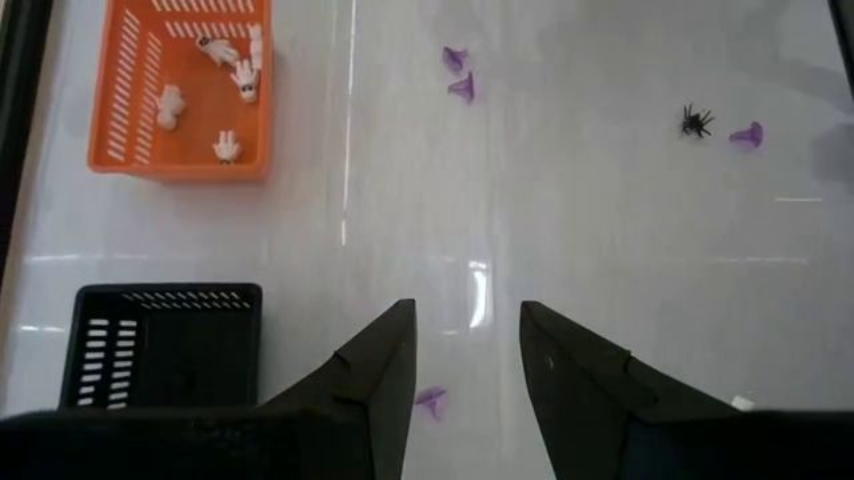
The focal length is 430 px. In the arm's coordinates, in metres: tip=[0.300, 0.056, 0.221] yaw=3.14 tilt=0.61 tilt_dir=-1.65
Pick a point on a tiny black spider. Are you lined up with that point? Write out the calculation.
Tiny black spider: at (695, 124)
Going straight down, the gripper lands at: (430, 345)
Error right in the image ~ 0.239 m
Error up in the image ~ 0.191 m
Image right, in the arm's axes = (cos(yaw), sin(yaw)) = (cos(3.14), sin(3.14)) = (-1.000, 0.002)
Image up, in the arm's axes = (-sin(yaw), cos(yaw)) = (-0.002, -1.000)
Move = error right * image right + error up * image up = 0.239 * (-1.000, 0.002) + 0.191 * (-0.002, -1.000) = (-0.239, -0.191) m
Goal = tip + move = (0.300, 0.056) + (-0.239, -0.191) = (0.061, -0.135) m
Distance to move = sqrt((-0.239)**2 + (-0.191)**2) = 0.306 m
Lined up (within 0.02 m)? 0.306 >= 0.02, so no
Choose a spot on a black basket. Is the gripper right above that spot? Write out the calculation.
Black basket: at (164, 339)
Going straight down, the gripper lands at: (430, 345)
Error right in the image ~ -0.193 m
Error up in the image ~ 0.005 m
Image right, in the arm's axes = (cos(yaw), sin(yaw)) = (cos(3.14), sin(3.14)) = (-1.000, 0.002)
Image up, in the arm's axes = (-sin(yaw), cos(yaw)) = (-0.002, -1.000)
Move = error right * image right + error up * image up = -0.193 * (-1.000, 0.002) + 0.005 * (-0.002, -1.000) = (0.193, -0.005) m
Goal = tip + move = (0.300, 0.056) + (0.193, -0.005) = (0.493, 0.051) m
Distance to move = sqrt(0.193**2 + (-0.005)**2) = 0.193 m
Lined up (within 0.02 m)? 0.193 >= 0.02, so no
